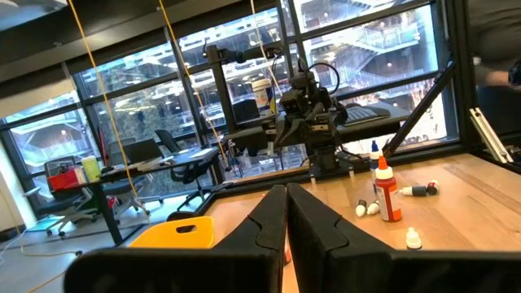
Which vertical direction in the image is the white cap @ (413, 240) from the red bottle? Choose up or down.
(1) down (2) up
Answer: (1)
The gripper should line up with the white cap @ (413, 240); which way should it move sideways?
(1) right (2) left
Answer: (1)
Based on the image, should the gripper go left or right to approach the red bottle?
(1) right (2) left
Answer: (1)
